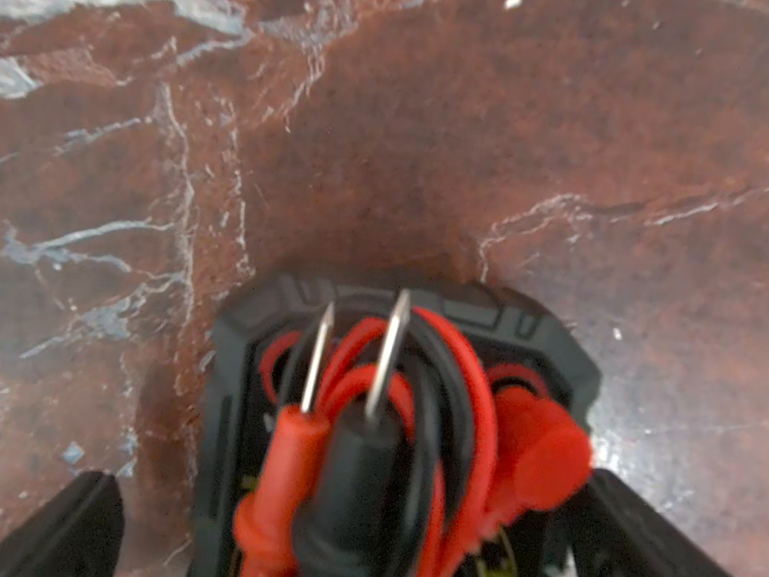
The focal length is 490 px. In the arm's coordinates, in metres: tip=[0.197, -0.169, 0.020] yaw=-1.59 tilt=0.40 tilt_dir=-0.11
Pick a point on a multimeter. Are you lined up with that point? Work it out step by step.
Multimeter: pixel (373, 451)
Where the gripper would land: (340, 455)
Error right in the picture ≈ 0.002 m
Error up in the picture ≈ 0.028 m
Picture right, in the arm's axes = (cos(yaw), sin(yaw)) = (cos(-1.59), sin(-1.59)) = (-0.019, -1.000)
Picture up, in the arm's axes = (-sin(yaw), cos(yaw)) = (1.000, -0.019)
Move = error right × picture right + error up × picture up = 0.002 × (-0.019, -1.000) + 0.028 × (1.000, -0.019) = (0.028, -0.003) m
Goal = tip + move = (0.197, -0.169) + (0.028, -0.003) = (0.225, -0.172) m
Distance to move = √(0.028² + (-0.003)²) = 0.028 m
Lined up (within 0.02 m)? 0.028 ≥ 0.02, so no
